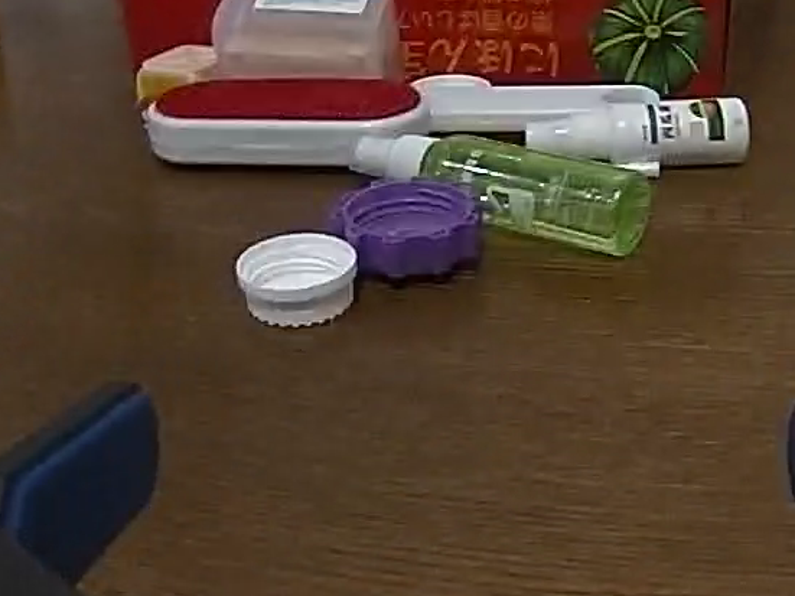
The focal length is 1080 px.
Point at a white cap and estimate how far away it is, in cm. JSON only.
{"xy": [299, 279], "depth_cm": 35.5}
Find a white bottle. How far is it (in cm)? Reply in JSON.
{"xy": [641, 129], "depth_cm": 45.6}
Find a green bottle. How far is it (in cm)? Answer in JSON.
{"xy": [546, 191], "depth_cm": 39.5}
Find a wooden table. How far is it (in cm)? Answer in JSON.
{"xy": [765, 373], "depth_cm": 31.9}
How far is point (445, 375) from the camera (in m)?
0.327
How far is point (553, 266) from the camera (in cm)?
39.1
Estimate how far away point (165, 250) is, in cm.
41.1
